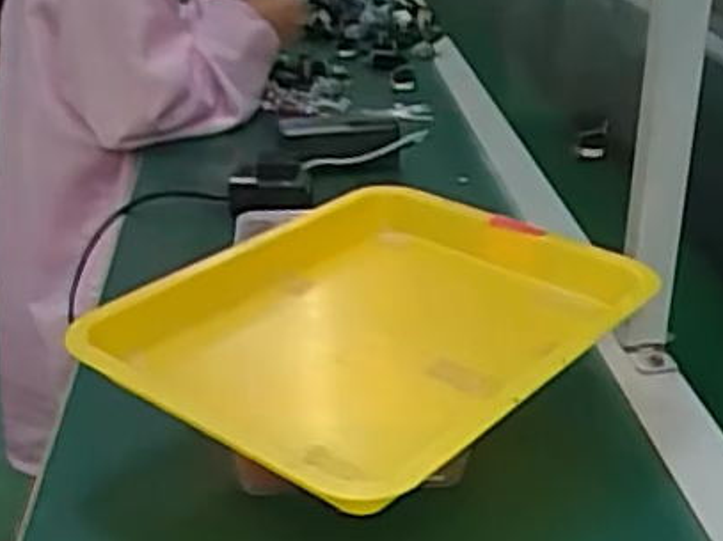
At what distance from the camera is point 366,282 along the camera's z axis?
2.388 feet

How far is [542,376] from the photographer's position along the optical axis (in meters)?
0.594

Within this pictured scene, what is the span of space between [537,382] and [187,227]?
0.487 meters

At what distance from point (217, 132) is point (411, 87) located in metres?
0.271

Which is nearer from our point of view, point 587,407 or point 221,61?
point 587,407

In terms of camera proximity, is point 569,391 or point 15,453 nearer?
point 569,391

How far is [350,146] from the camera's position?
40.06 inches

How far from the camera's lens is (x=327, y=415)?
0.595 meters

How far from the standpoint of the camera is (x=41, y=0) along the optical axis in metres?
1.109

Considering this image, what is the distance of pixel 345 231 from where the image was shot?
789mm

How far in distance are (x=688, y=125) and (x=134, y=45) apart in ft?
1.951

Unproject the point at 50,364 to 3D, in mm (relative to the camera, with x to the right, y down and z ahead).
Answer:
(-387, 117, 1290)

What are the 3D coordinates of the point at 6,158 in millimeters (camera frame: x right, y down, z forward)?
(-414, -130, 1213)

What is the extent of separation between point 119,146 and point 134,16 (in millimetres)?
148

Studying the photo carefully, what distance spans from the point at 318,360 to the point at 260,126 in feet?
1.863

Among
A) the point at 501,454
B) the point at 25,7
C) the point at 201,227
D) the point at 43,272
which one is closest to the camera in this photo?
the point at 501,454

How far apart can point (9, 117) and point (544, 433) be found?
2.527ft

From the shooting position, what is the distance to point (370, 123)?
1146 mm

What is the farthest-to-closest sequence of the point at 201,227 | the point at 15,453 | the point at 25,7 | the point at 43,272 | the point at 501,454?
1. the point at 15,453
2. the point at 43,272
3. the point at 25,7
4. the point at 201,227
5. the point at 501,454

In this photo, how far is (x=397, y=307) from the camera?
70.5 cm

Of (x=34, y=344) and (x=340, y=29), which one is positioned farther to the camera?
(x=340, y=29)

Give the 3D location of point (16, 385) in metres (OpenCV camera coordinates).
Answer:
(-0.461, 0.155, 1.385)

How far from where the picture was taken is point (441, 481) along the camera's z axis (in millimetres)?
626
